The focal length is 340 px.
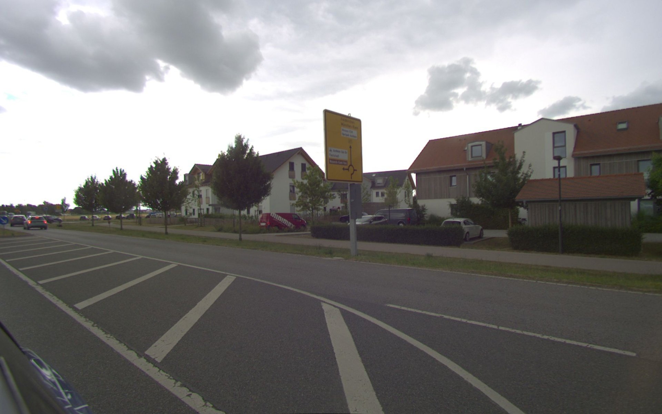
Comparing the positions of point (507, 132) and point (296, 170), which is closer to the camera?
point (507, 132)

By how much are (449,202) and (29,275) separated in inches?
1318

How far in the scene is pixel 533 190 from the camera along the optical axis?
1841 cm

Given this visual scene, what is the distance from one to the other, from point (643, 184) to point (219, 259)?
18.5 metres

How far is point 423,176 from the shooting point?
36966mm

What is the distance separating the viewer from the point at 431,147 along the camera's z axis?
4038 cm

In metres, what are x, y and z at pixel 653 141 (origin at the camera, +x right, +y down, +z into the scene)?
(23.78, -4.51, 24.98)

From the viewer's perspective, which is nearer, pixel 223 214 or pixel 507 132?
pixel 507 132

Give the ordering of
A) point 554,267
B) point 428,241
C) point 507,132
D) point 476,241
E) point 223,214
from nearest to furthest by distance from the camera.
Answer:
1. point 554,267
2. point 428,241
3. point 476,241
4. point 507,132
5. point 223,214

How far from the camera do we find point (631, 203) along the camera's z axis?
15165 millimetres

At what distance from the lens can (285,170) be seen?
4566 cm

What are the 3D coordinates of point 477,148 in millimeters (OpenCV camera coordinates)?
(14824, -5463, 33568)

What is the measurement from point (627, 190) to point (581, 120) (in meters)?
20.0

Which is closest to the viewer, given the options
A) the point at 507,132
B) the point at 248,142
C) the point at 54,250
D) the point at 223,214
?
the point at 54,250

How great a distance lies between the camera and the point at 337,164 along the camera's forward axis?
14.1 m

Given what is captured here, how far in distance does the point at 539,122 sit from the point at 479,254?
20.3 m

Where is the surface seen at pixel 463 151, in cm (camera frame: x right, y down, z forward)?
(1455, -555, 3623)

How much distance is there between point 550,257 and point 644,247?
358cm

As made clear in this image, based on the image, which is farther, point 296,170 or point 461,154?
point 296,170

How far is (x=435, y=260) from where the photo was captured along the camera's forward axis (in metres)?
13.0

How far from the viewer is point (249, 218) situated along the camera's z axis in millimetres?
39930

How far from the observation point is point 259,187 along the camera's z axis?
23157 millimetres

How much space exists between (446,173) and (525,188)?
1642 centimetres
